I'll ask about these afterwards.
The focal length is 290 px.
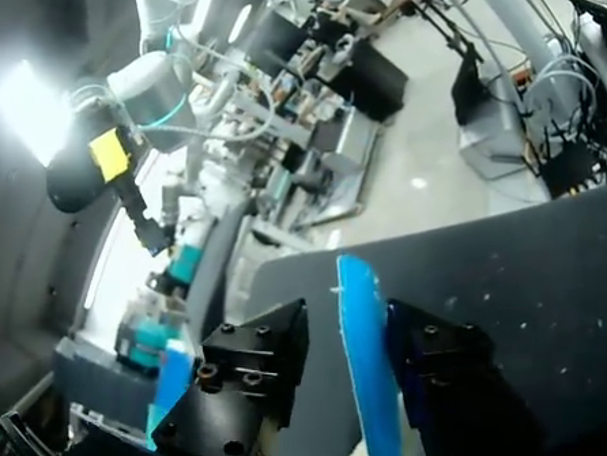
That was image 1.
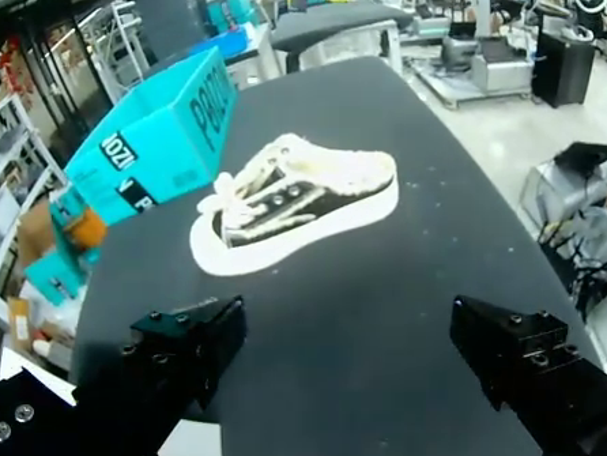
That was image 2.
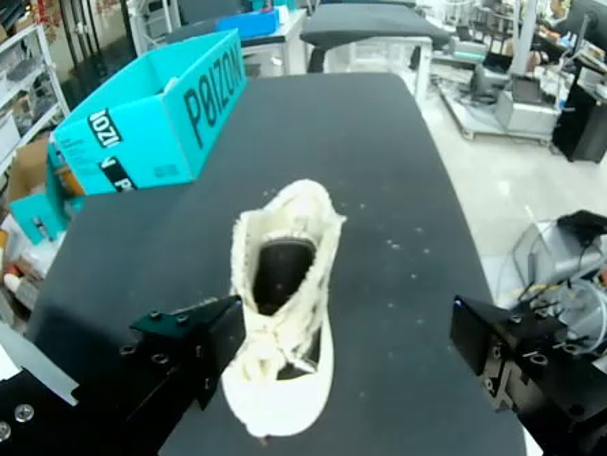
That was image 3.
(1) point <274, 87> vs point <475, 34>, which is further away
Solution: point <475, 34>
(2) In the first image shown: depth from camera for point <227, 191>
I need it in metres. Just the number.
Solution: 4.6
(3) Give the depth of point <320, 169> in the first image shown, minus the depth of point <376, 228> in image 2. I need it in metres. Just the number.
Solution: 2.0
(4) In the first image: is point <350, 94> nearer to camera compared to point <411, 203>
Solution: no
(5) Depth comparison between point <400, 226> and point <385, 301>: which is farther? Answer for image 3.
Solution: point <400, 226>
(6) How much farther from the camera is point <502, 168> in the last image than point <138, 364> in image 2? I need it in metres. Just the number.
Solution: 1.3
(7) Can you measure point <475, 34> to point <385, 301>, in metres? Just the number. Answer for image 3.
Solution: 3.9
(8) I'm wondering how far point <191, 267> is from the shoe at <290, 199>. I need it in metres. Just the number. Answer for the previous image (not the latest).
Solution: 0.2
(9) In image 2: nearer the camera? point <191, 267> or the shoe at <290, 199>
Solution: shoe at <290, 199>
